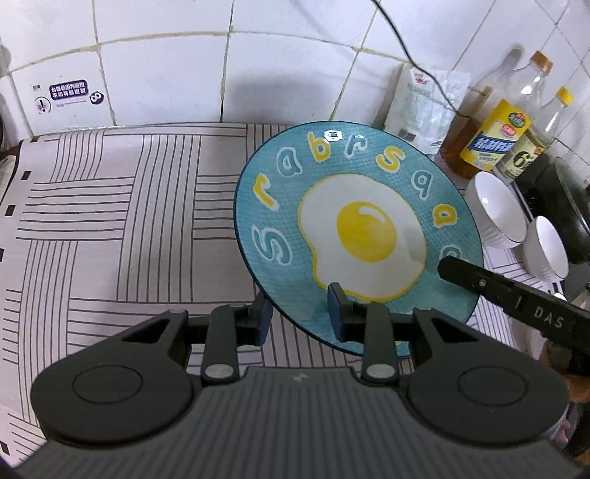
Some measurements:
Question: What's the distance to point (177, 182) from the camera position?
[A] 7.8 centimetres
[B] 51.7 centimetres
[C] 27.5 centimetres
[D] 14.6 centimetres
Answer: [C]

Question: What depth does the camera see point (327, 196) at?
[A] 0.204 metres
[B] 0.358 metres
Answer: [A]

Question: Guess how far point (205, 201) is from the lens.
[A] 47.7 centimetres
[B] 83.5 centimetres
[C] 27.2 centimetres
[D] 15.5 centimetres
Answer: [C]

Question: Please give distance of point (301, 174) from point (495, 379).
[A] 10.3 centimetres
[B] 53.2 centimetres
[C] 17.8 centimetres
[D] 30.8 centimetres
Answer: [C]

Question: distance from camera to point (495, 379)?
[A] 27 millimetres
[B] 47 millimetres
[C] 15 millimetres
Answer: [B]

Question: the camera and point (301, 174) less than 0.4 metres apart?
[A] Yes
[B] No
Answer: [A]

